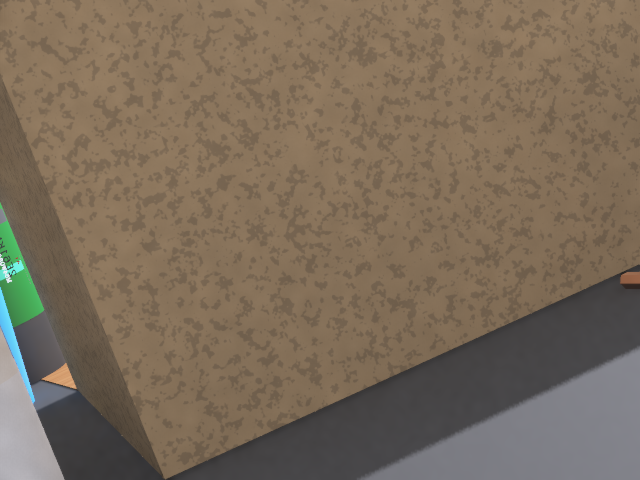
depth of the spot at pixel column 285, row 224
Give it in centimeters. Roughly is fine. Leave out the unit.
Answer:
63
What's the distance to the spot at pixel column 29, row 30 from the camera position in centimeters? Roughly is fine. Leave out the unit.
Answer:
60
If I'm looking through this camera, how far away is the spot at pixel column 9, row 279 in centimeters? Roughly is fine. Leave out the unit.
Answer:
99
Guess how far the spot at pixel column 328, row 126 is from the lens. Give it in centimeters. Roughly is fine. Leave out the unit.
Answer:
63
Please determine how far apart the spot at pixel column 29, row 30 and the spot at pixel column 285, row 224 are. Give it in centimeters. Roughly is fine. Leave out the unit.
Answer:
13
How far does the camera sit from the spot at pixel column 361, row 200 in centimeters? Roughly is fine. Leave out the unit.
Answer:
64
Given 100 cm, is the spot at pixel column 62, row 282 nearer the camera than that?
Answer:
Yes
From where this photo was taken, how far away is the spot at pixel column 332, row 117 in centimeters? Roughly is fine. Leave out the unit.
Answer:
63
